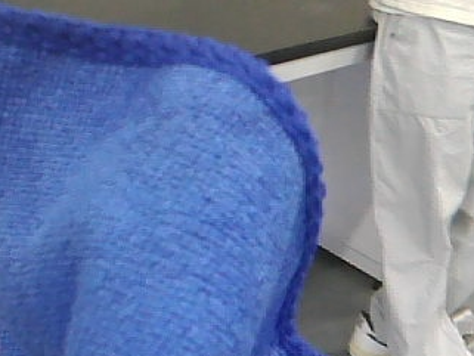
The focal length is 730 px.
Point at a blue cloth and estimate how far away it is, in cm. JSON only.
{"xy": [133, 185], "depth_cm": 9.7}
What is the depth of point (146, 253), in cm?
9.2
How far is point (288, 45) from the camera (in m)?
1.16
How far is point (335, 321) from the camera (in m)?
1.85
